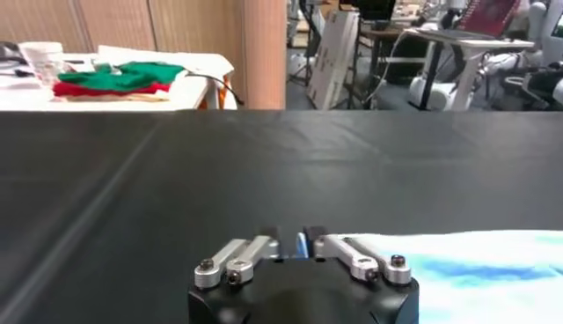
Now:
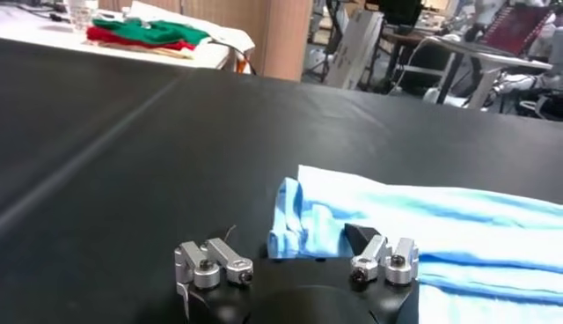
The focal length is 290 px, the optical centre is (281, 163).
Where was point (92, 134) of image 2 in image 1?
[63, 221]
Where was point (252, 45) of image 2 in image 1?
[230, 68]
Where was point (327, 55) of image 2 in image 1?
[308, 59]
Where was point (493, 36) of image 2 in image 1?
[471, 20]
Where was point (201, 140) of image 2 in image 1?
[185, 206]
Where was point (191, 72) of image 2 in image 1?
[169, 117]
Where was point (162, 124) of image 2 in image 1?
[140, 193]
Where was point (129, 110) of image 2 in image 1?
[103, 180]
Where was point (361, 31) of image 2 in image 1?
[339, 32]
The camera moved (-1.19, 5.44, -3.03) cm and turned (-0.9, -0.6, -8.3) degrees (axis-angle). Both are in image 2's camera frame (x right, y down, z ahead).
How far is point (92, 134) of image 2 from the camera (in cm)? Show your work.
In image 1: (63, 221)
Lens distortion: small
Without the rotation = (63, 221) rotated by (0.9, 0.6, 8.3) degrees = (62, 184)
Parallax in y = 184 - 134 = 50 px
Pixels from centre = 184 - 163 = 21 px
Depth = (focal length · move down - pixels from centre · move ahead) / parallax = (290 · 5.44 - 21 · (-3.03)) / 50 = (1577.6 - (-63.63)) / 50 = 1641.23 / 50 = 32.8 cm
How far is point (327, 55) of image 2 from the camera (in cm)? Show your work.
In image 1: (308, 59)
Lens distortion: small
Without the rotation = (308, 59) rotated by (0.9, 0.6, 8.3) degrees = (326, 59)
Parallax in y = 59 - 55 = 4 px, too small to triangulate
Estimated depth ≈ 352.5 cm
